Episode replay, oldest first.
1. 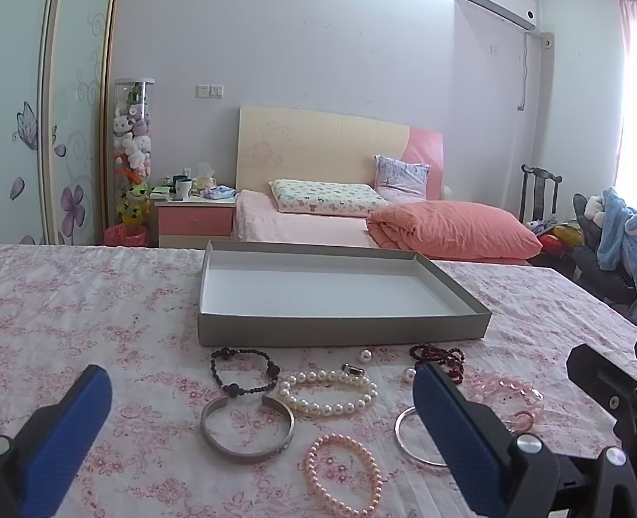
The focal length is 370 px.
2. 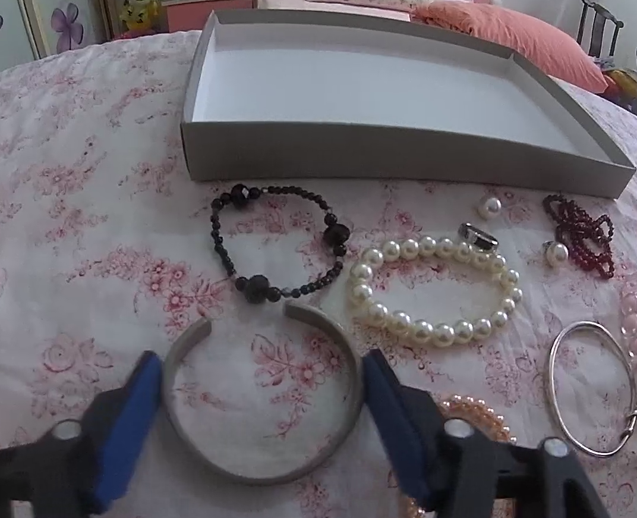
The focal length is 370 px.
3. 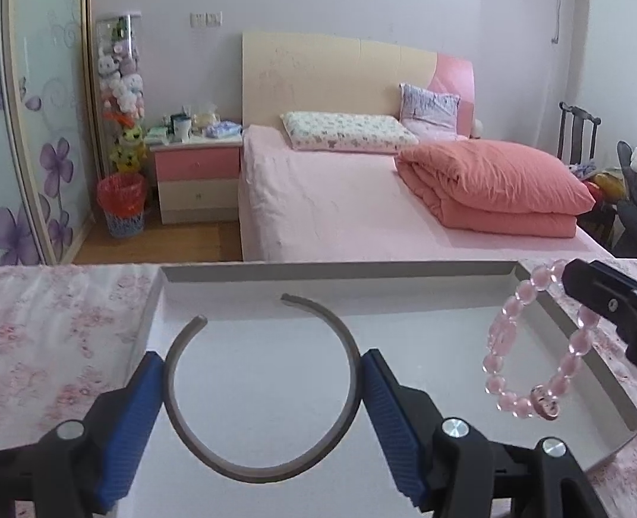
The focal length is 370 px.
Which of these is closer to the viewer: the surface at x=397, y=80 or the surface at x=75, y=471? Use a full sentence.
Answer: In the comparison between the surface at x=397, y=80 and the surface at x=75, y=471, the closer to the camera is the surface at x=75, y=471.
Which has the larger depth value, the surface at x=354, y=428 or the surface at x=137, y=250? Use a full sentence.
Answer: Checking the surface at x=354, y=428 against the surface at x=137, y=250, the farther from the camera turns out to be the surface at x=137, y=250.
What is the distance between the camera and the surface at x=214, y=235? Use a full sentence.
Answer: The surface at x=214, y=235 has a depth from the camera of 5.9 feet.
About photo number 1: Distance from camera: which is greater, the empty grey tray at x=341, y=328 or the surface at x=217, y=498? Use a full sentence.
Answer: Between the empty grey tray at x=341, y=328 and the surface at x=217, y=498, the more distant from the lens is the empty grey tray at x=341, y=328.
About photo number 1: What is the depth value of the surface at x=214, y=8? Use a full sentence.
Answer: The camera is separated from the surface at x=214, y=8 by 6.1 feet.
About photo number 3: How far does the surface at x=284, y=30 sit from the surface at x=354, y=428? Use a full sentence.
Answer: The actual distance between the surface at x=354, y=428 and the surface at x=284, y=30 is close to 6.9 feet.
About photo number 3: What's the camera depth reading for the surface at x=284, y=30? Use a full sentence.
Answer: The range from the camera to the surface at x=284, y=30 is 5.8 feet.
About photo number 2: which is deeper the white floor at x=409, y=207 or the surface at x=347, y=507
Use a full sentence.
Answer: Between the surface at x=347, y=507 and the white floor at x=409, y=207, the one that lies farther from the camera is the white floor at x=409, y=207.
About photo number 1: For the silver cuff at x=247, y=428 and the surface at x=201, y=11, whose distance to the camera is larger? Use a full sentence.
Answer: Ranking the silver cuff at x=247, y=428 and the surface at x=201, y=11 by depth, the farther comes out as the surface at x=201, y=11.
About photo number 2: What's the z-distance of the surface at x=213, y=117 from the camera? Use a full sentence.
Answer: From the lens, the surface at x=213, y=117 is about 0.7 feet away.
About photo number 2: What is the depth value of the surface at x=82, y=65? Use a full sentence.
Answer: Measured from the camera, the surface at x=82, y=65 is 0.9 feet away.
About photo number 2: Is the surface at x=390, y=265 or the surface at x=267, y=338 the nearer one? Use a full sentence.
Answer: From the camera's viewpoint, the closer of the surface at x=390, y=265 and the surface at x=267, y=338 is the surface at x=267, y=338.
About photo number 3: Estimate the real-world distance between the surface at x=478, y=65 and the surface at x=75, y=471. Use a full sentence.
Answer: distance from the surface at x=478, y=65 to the surface at x=75, y=471 is roughly 9.0 feet
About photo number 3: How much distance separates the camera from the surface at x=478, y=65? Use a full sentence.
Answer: The camera is separated from the surface at x=478, y=65 by 6.9 feet.
